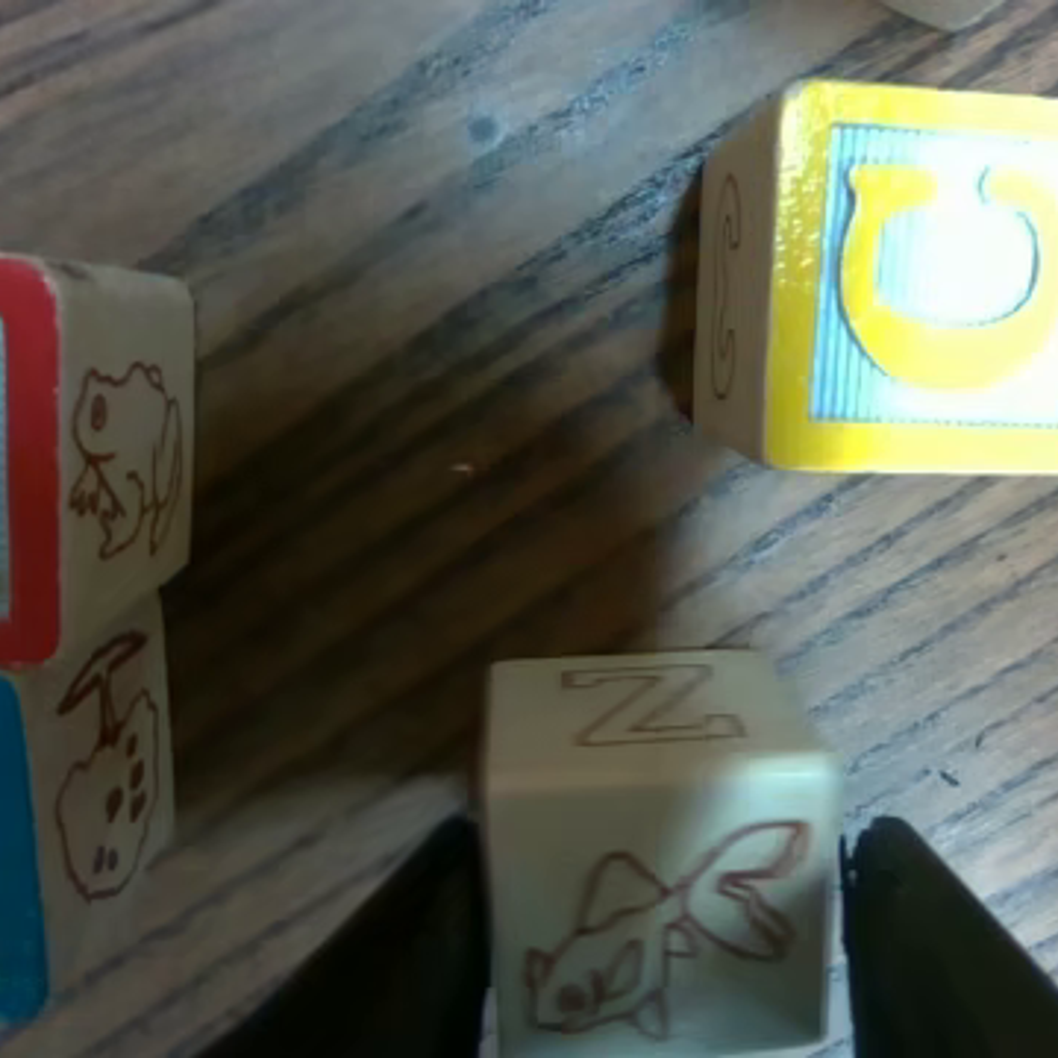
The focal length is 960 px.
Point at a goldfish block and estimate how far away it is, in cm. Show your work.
Pixel: (659, 762)
Edges: (486, 853), (836, 853)
Size in pixels = 836 − 486 = 350 px
Actual size ≈ 2.9 cm
Distance from the camera = focal length × actual size / size in pixels = 960 × 2.9 / 350 = 8.0 cm
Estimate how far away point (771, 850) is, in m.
0.079
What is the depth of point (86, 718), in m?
0.083
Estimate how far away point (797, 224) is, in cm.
7.0
